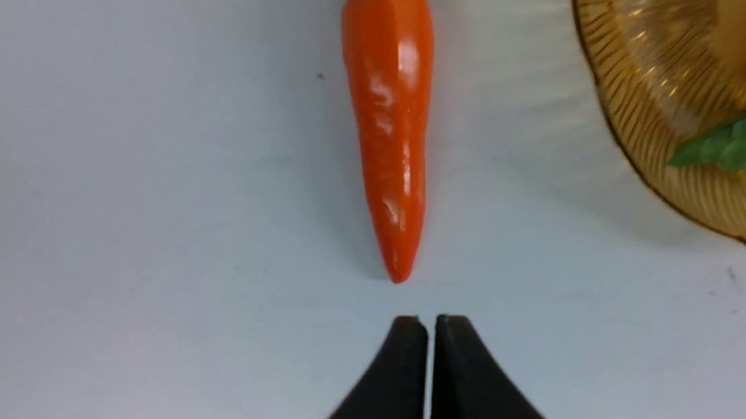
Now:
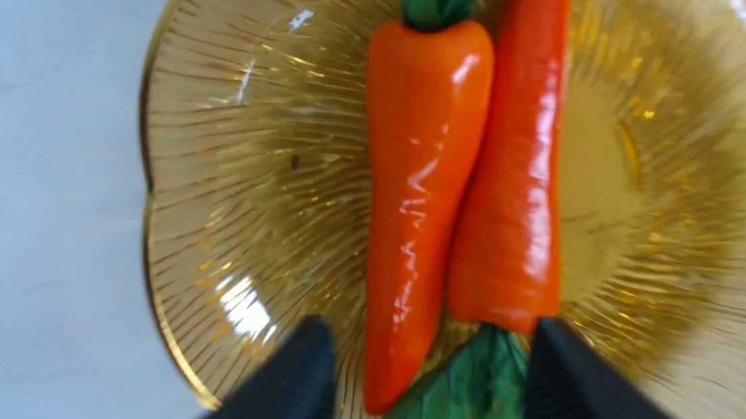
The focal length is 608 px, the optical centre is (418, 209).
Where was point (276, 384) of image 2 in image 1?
on the gripper
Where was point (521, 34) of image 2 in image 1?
out of view
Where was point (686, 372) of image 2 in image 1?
out of view
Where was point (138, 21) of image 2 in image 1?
out of view
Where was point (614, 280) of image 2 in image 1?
out of view
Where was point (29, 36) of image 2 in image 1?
out of view
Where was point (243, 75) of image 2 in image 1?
out of view
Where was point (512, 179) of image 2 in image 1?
out of view
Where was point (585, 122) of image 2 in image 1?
out of view
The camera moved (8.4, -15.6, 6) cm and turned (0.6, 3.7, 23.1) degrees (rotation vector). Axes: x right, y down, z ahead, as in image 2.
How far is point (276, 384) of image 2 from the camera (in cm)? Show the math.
Match in image 1: it moves with the camera, so can't triangulate
Estimated depth ≈ 8.8 cm
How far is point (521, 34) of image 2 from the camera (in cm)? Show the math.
Match in image 1: out of view, so can't triangulate
Estimated depth ≈ 19.8 cm
